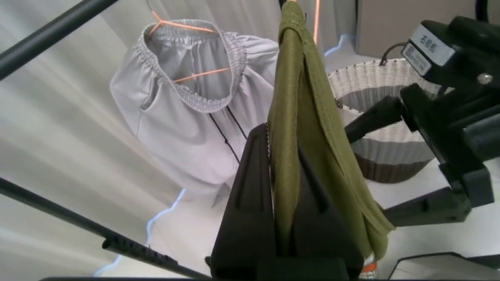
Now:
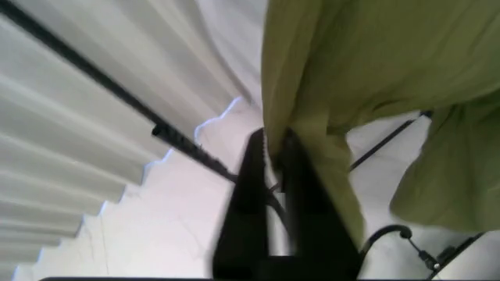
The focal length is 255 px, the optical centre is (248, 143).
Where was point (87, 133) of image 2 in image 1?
[28, 250]
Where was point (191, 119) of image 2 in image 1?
[142, 215]
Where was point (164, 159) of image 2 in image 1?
[115, 263]
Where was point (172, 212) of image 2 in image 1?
out of view
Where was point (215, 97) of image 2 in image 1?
[164, 190]
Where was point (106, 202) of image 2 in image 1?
out of view
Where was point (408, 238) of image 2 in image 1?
out of view
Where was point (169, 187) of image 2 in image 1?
out of view
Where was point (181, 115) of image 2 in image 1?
[131, 213]
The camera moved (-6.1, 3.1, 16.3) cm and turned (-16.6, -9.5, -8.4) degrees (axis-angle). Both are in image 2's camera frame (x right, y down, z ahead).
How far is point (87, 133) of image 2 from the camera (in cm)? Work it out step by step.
Match in image 1: (28, 250)
Lens distortion: small
Without the rotation = (28, 250) rotated by (16.6, 9.5, 8.4) degrees = (96, 139)
Shift in x = 96 − 87 = 9 px, too small to triangulate
Depth ≈ 119.5 cm
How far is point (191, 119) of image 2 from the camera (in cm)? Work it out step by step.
Match in image 1: (142, 215)
Lens distortion: small
Without the rotation = (142, 215) rotated by (16.6, 9.5, 8.4) degrees = (188, 126)
Shift in y = 126 − 119 = 7 px, too small to triangulate
Depth ≈ 144.8 cm
